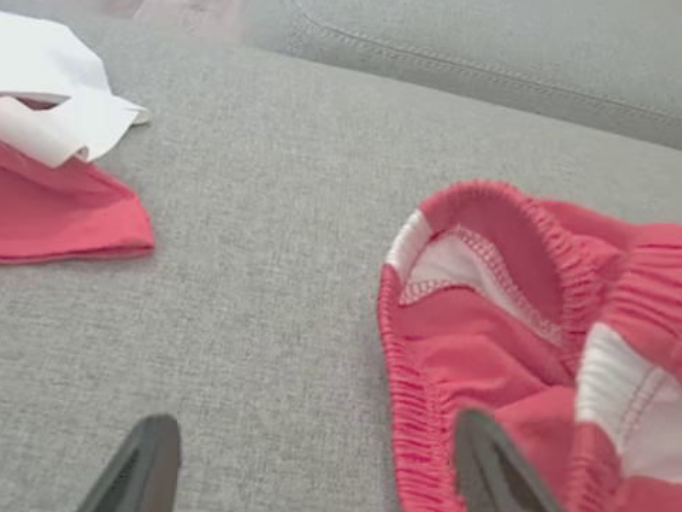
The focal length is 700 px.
(1) Which one is closer to the lens, point (159, 271) or point (487, 122), in this image?
Solution: point (159, 271)
(2) the camera and point (424, 263) less than 0.5 m apart? Return a boolean.
Solution: true
(3) Now find how far point (176, 409) is from point (159, 271). Use meters. Round it. Just the number.
Solution: 0.05
(4) Which is more close to camera, point (176, 409) or point (95, 233)?
Solution: point (176, 409)
(5) How far does point (535, 281) lie from the point of view of this shot (meters)? Round it. Just the number.
Solution: 0.21
(6) depth from camera for point (124, 195)
Use meters. Round it. Just the number.
Solution: 0.23
(7) Distance from point (124, 195) to point (424, 263) (meters)? Round it. Just the number.
Solution: 0.10
(8) Estimate the true distance between point (95, 233) and point (535, 281). Use meters. Round it. Just the number.
Solution: 0.13
